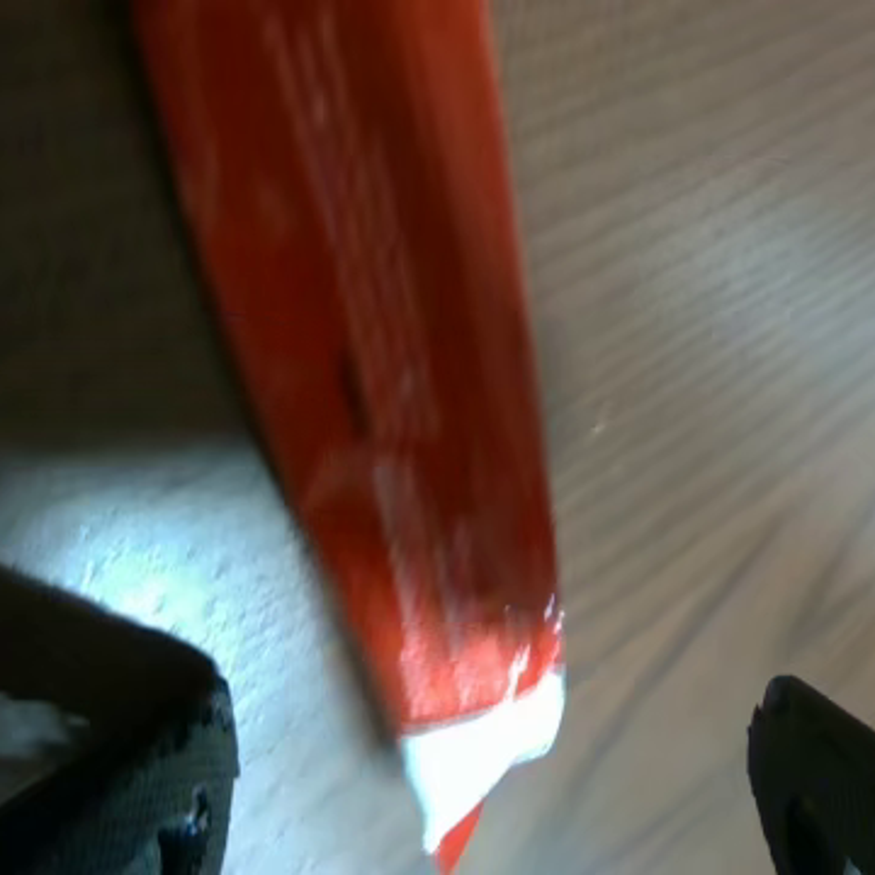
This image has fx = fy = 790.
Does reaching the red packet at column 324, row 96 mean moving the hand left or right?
left
